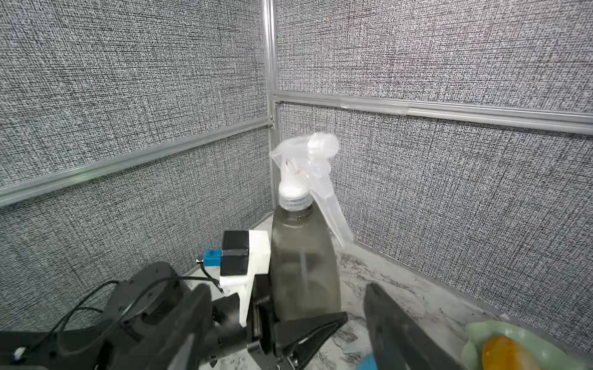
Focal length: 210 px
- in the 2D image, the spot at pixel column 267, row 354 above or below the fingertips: below
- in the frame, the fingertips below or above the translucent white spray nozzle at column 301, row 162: below
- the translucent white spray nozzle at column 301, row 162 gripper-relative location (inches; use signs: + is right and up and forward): [+0, +1, +4]
